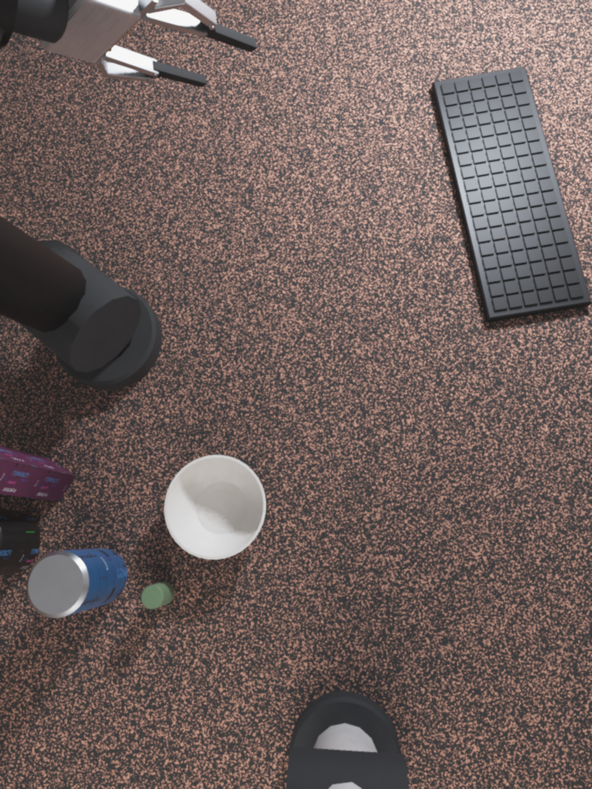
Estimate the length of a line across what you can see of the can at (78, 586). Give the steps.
Actual span: about 6.4 cm
Edge pixels: (67, 550), (85, 609)
Span in pixels = sqrt((85 - 67)^2 + (609 - 550)^2) = 62 px
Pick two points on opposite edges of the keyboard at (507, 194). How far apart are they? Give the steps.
Actual span: about 13.1 cm
Edge pixels: (459, 206), (557, 183)
Span in pixels = sqrt((557 - 459)^2 + (206 - 183)^2) = 101 px
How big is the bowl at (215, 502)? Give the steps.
Actual span: about 11.9 cm
Edge pixels: (215, 454), (215, 559)
Span in pixels = 559 - 454 = 105 px
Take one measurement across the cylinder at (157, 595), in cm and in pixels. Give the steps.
Actual span: about 2.5 cm
Edge pixels: (153, 584), (161, 606)
Span in pixels = sqrt((161 - 153)^2 + (606 - 584)^2) = 23 px
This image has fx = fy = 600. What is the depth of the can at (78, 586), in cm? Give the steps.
Distance from the camera = focal length * actual span / span in pixels = 600 * 6.4 / 62 = 61.9 cm
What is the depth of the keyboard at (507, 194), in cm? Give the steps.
Distance from the camera = focal length * actual span / span in pixels = 600 * 13.1 / 101 = 77.8 cm
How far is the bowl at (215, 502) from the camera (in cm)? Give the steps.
Distance from the camera = focal length * actual span / span in pixels = 600 * 11.9 / 105 = 68.0 cm
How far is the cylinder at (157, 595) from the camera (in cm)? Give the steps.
Distance from the camera = focal length * actual span / span in pixels = 600 * 2.5 / 23 = 65.2 cm
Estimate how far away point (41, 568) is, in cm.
61.0
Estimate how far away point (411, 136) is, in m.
0.832
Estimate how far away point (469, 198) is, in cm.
78.5
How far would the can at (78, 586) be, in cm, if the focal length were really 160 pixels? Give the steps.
Distance from the camera = focal length * actual span / span in pixels = 160 * 6.4 / 62 = 16.5 cm
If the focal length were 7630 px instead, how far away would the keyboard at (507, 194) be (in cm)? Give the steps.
Distance from the camera = focal length * actual span / span in pixels = 7630 * 13.1 / 101 = 989.6 cm
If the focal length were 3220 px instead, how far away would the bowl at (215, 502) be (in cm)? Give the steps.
Distance from the camera = focal length * actual span / span in pixels = 3220 * 11.9 / 105 = 364.9 cm
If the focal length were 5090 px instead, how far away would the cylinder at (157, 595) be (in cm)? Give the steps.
Distance from the camera = focal length * actual span / span in pixels = 5090 * 2.5 / 23 = 553.3 cm
